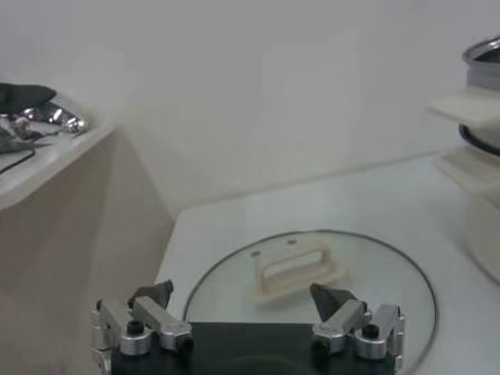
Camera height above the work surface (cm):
30.0
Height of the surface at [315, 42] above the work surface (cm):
24.0
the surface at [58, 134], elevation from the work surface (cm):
21.0
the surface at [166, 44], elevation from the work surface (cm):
29.6
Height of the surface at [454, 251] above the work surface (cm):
0.0
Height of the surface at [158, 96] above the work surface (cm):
21.9
